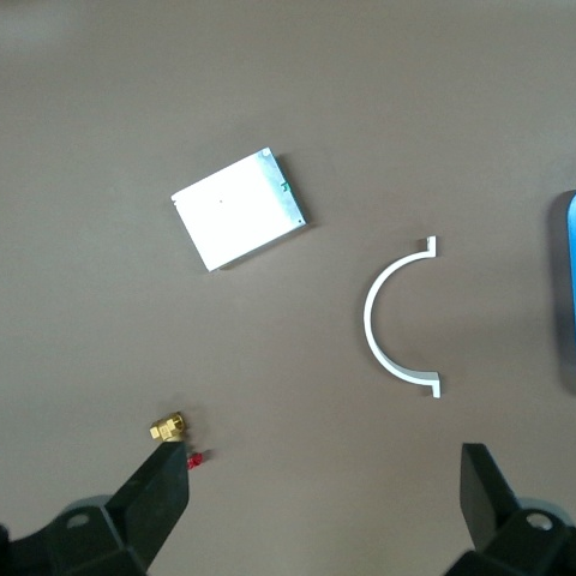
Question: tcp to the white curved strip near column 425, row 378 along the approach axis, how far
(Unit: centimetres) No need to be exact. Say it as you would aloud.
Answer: forty-one centimetres

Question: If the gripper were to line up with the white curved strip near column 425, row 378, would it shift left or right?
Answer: right

